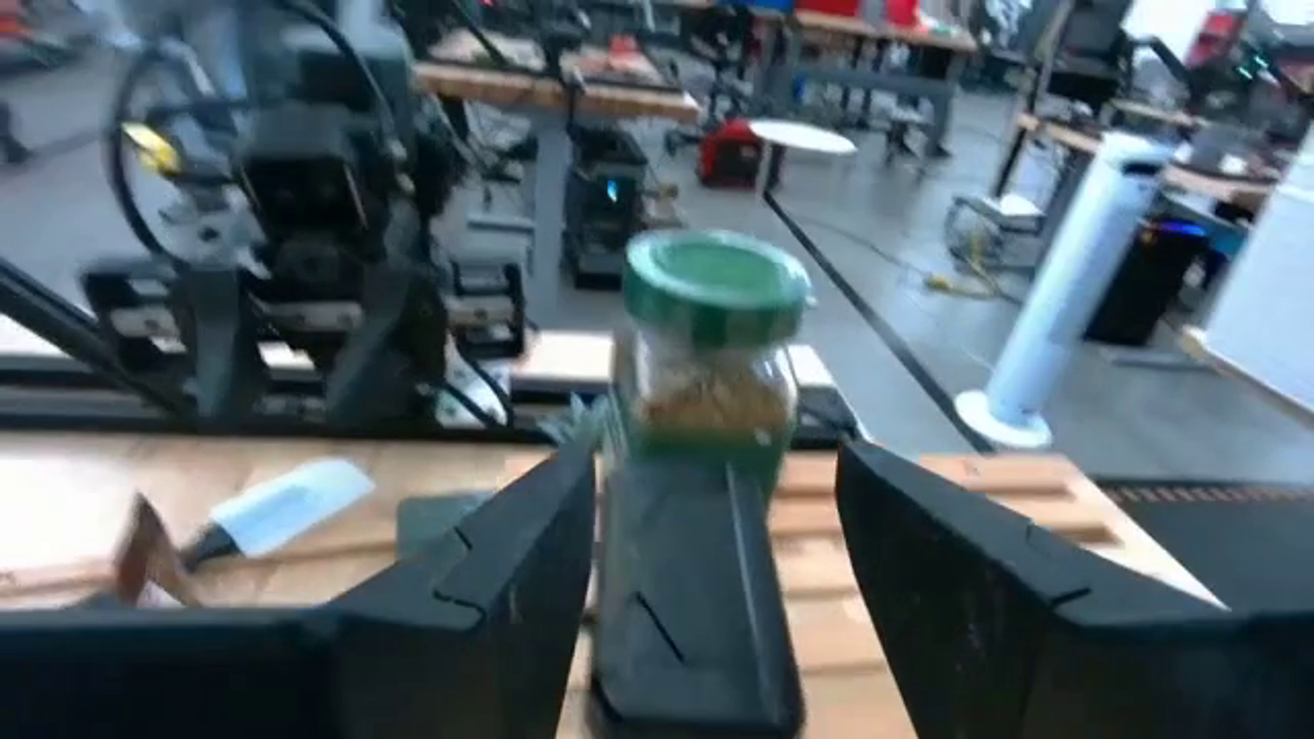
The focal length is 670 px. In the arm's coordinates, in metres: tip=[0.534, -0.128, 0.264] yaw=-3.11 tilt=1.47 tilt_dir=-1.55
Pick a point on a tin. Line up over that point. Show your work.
Tin: pixel (688, 596)
Going straight down, the gripper lands at: (705, 540)
Error right in the picture ~ -0.003 m
Error up in the picture ~ -0.015 m
Picture right, in the arm's axes = (cos(yaw), sin(yaw)) = (cos(-3.11), sin(-3.11)) = (-1.000, -0.032)
Picture up, in the arm's axes = (-sin(yaw), cos(yaw)) = (0.032, -1.000)
Move = error right * picture right + error up * picture up = -0.003 * (-1.000, -0.032) + (-0.015) * (0.032, -1.000) = (0.003, 0.015) m
Goal = tip + move = (0.534, -0.128) + (0.003, 0.015) = (0.537, -0.113) m
Distance to move = sqrt(0.003**2 + 0.015**2) = 0.015 m
Lined up already (within 0.02 m)? 0.015 < 0.02, so yes
